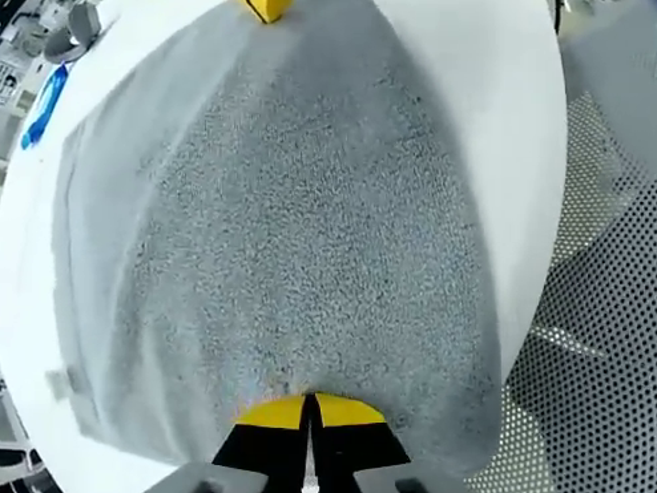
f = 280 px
how much farther is the spot at pixel (154, 53) compared to the grey terry towel at pixel (265, 210)
Report lengths in cm. Answer in a sentence.
Answer: In this image, the spot at pixel (154, 53) is behind the grey terry towel at pixel (265, 210) by roughly 5.6 centimetres.
Compared to the spot at pixel (424, 364), how much farther from the lens is the spot at pixel (178, 411) in cm? Answer in a sentence.
Answer: From the viewpoint, the spot at pixel (178, 411) is farther than the spot at pixel (424, 364) by approximately 2.5 centimetres.
Is the spot at pixel (302, 188) more remote from the camera than the spot at pixel (150, 67)? Write 1 for yes and 0 for no.
Answer: 0
